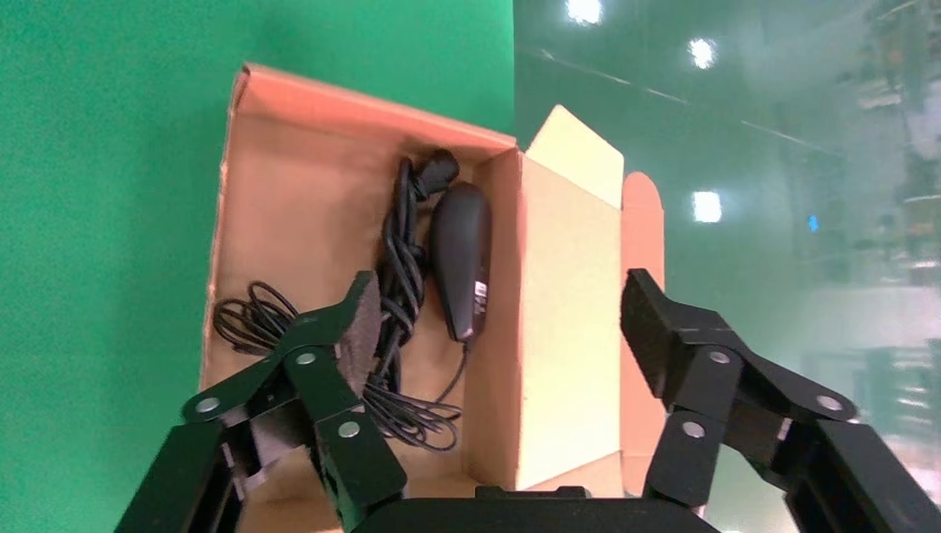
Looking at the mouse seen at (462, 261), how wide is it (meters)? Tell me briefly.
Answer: The span of the mouse seen at (462, 261) from edge to edge is 0.038 meters.
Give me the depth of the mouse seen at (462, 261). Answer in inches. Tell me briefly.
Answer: In this image, the depth of the mouse seen at (462, 261) is roughly 12.2 inches.
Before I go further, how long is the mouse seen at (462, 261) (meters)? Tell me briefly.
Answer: Lengthwise, the mouse seen at (462, 261) comes in at around 0.103 meters.
